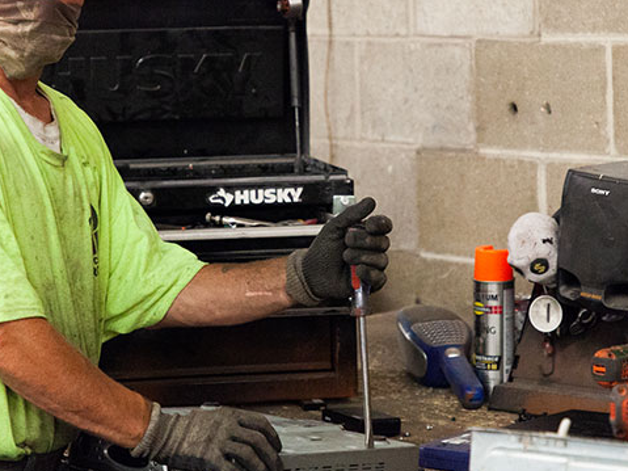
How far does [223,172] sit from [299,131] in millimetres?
265

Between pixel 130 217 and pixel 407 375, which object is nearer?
pixel 130 217

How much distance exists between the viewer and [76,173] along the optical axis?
2.49 m

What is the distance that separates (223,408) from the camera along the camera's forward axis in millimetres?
2357

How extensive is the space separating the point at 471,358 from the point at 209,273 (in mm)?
662

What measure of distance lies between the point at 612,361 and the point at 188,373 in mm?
873

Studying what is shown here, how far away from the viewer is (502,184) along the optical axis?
11.8 ft

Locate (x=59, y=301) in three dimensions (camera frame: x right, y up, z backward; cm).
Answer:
(-39, -10, -240)

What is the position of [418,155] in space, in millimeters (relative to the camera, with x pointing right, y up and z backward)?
(256, 195, -3785)

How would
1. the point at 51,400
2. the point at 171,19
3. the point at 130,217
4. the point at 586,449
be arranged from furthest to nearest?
the point at 171,19
the point at 130,217
the point at 51,400
the point at 586,449

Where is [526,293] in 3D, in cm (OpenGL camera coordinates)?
(47, -13, -342)

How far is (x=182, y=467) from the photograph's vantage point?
93.3 inches

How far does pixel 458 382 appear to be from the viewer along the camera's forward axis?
9.74ft

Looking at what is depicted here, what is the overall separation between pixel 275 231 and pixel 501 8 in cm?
103

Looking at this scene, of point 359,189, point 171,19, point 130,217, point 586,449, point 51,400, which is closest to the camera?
point 586,449

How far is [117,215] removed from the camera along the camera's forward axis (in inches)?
103

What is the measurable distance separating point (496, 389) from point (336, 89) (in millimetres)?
1308

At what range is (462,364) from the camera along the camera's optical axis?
3001 mm

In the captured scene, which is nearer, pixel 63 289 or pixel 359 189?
pixel 63 289

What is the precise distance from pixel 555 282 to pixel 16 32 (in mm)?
1113

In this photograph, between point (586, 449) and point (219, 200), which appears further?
point (219, 200)

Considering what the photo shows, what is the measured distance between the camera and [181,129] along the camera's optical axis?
3197mm

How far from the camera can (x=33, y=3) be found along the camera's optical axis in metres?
2.38
